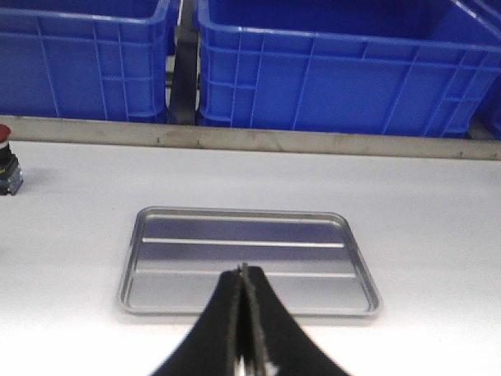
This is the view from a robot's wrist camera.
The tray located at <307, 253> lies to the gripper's right.
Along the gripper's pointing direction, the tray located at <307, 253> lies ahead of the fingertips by 27.6cm.
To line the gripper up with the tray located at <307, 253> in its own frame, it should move 7.1cm right and 14.2cm down.
